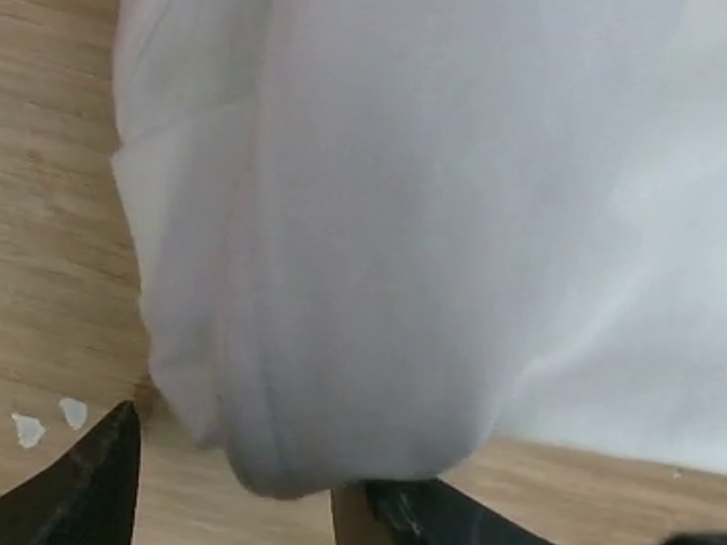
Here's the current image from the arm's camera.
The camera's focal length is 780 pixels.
How far away does pixel (559,393) sit from the point where this was shot, in cm? No need to be exact. Leave out the unit. Answer: 13
Please tell me whether pixel (121,367) or pixel (351,217) is farther from the camera. Answer: pixel (121,367)
Checking: how far is pixel (557,82) from my camera right now, in cm? No need to be exact. Leave out the unit. Answer: 10
Compute the norm of the vector from pixel (48,532) to pixel (559,393). Use cm. No need to be exact. Leave out the unit. Answer: 9
